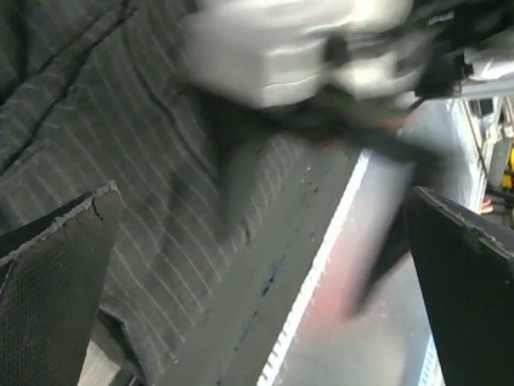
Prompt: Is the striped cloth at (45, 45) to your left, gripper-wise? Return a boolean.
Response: True

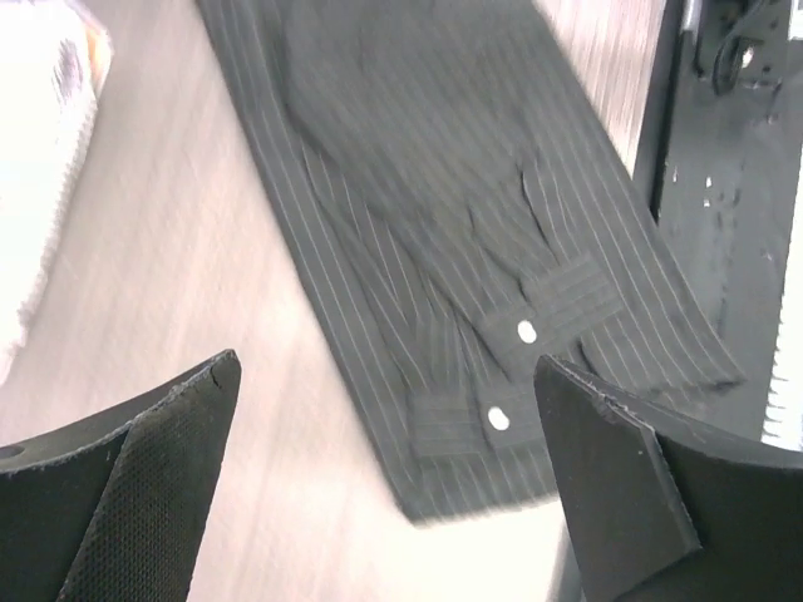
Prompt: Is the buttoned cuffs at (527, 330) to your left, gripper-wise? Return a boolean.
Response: False

